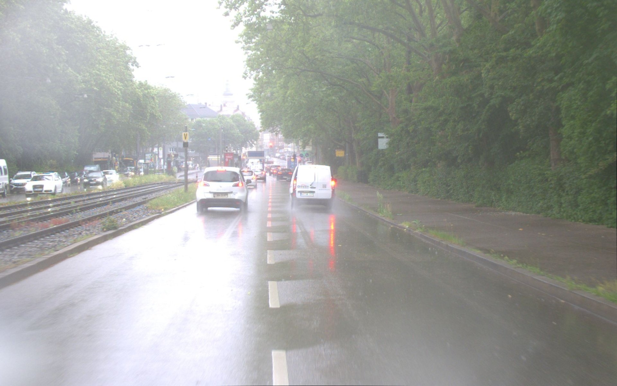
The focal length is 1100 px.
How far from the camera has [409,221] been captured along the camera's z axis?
32.9 metres

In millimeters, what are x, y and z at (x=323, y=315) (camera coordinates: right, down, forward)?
(187, 1349, 11828)

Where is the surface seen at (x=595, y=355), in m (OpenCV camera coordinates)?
(2.50, 1.43, 9.53)

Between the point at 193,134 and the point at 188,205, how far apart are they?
1128 cm

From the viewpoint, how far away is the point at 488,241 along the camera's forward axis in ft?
74.2

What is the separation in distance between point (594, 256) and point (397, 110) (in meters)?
58.6

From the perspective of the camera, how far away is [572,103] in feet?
92.2

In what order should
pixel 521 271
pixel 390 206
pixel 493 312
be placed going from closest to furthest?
pixel 493 312, pixel 521 271, pixel 390 206

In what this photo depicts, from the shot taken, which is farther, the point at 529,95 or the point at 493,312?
the point at 529,95

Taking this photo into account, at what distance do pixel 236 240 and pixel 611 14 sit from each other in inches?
749

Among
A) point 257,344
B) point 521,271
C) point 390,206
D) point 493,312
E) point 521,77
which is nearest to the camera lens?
point 257,344

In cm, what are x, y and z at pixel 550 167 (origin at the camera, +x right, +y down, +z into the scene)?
(730, -65, 3288)

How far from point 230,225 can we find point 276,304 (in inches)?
1020

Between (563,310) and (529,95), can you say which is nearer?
(563,310)

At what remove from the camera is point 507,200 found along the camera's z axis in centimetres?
3917

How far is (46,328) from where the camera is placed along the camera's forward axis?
10550 mm

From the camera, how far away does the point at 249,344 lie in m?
9.73

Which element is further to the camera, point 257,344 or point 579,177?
point 579,177

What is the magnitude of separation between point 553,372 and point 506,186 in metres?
31.6

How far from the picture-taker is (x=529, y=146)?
37911mm

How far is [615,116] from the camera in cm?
2389

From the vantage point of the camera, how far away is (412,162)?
6558cm

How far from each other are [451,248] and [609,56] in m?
5.15
